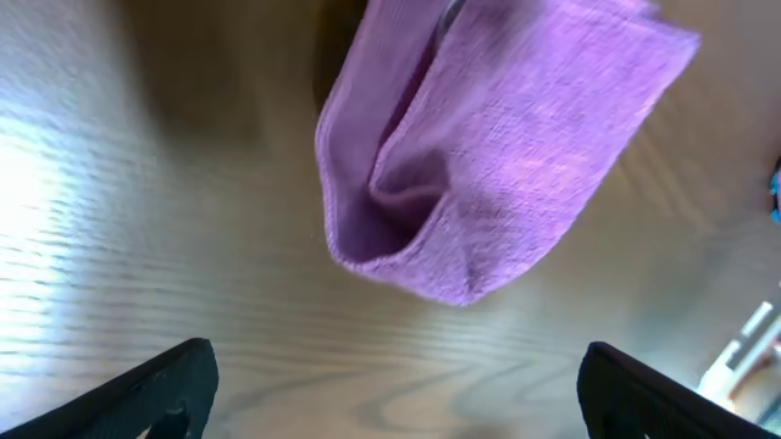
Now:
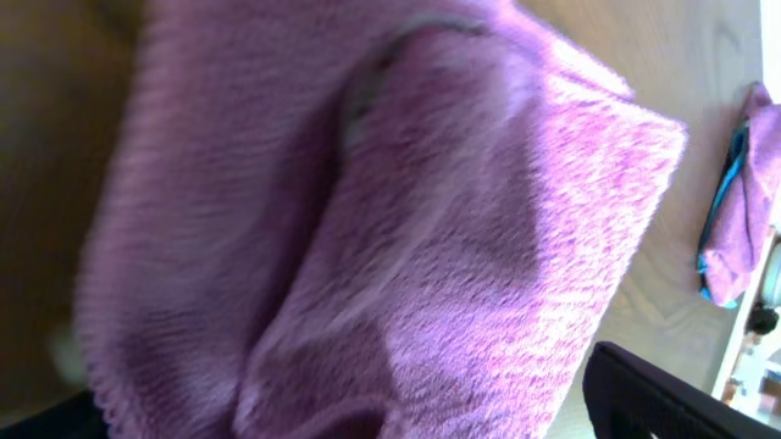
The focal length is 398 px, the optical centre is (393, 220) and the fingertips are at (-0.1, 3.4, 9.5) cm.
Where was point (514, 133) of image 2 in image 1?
[546, 37]
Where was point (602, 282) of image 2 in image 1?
[602, 149]
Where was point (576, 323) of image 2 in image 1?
[580, 177]
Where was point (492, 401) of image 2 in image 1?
[513, 217]
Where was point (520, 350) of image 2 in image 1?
[537, 190]
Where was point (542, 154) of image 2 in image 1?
[567, 52]
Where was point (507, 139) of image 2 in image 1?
[540, 40]
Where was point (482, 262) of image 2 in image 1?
[515, 122]
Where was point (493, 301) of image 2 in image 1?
[520, 151]
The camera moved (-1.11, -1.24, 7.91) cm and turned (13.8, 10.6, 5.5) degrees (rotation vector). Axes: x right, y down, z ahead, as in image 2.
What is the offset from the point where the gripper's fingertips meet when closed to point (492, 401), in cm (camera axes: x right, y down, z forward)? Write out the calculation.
Match in image 1: (513, 217)
Lens distortion: small
Without the rotation = (513, 217) rotated by (-13.8, -10.6, -5.5) degrees = (442, 305)
Parallax in y = 305 - 401 = -96 px
Pixels from centre = 305 - 220 = 85 px
Depth = (focal length * move down - pixels from centre * move ahead) / parallax = (398 * (-1.24) - 85 * 7.91) / (-96) = (-493.52 - 672.35) / (-96) = -1165.87 / (-96) = 12.1 cm
Right of the camera = (x - centre x) * depth / focal length = (492 - 393) * 12.1 / 398 = 3.0 cm
Down from the camera = (y - centre y) * depth / focal length = (401 - 220) * 12.1 / 398 = 5.5 cm
Offset = (right, down, depth) - fingertips = (3.0, 5.5, 12.1) - (-0.1, 3.4, 9.5) = (3.1, 2.1, 2.6) cm
If I closed now, would that point be between the fingertips? no
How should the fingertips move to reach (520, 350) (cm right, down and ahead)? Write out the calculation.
Match in image 1: (537, 190)
Lens distortion: small
Without the rotation = (537, 190) rotated by (-13.8, -10.6, -5.5) degrees = (460, 276)
Parallax in y = 276 - 350 = -74 px
Pixels from centre = 276 - 220 = 56 px
Depth = (focal length * move down - pixels from centre * move ahead) / parallax = (398 * (-1.24) - 56 * 7.91) / (-74) = (-493.52 - 442.96) / (-74) = -936.48 / (-74) = 12.7 cm
Right of the camera = (x - centre x) * depth / focal length = (520 - 393) * 12.7 / 398 = 4.1 cm
Down from the camera = (y - centre y) * depth / focal length = (350 - 220) * 12.7 / 398 = 4.1 cm
Offset = (right, down, depth) - fingertips = (4.1, 4.1, 12.7) - (-0.1, 3.4, 9.5) = (4.2, 0.7, 3.2) cm
If I closed now, would that point be between the fingertips? no
